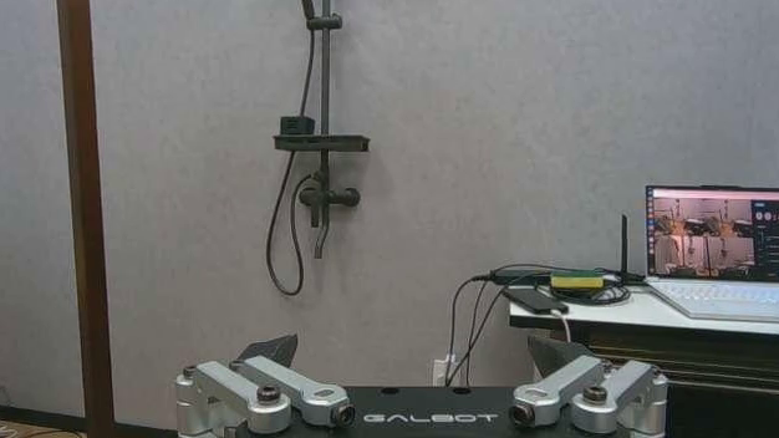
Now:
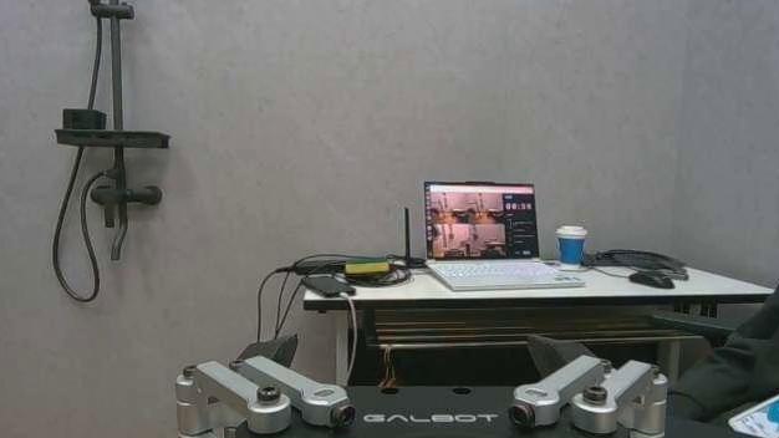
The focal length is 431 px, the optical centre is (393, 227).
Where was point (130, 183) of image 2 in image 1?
[332, 185]
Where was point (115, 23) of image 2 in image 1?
[325, 33]
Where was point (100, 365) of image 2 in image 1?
[299, 354]
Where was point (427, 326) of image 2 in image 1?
[662, 356]
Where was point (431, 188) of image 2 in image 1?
[654, 193]
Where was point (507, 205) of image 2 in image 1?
[757, 215]
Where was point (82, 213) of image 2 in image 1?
[292, 213]
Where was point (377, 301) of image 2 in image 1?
[611, 324]
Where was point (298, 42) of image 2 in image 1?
[500, 37]
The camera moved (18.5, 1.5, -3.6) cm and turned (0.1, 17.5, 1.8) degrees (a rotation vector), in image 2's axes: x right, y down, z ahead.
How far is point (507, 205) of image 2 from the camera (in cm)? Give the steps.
In image 1: (757, 215)
Lens distortion: too large to triangulate
Depth by eye ≈ 119.9 cm
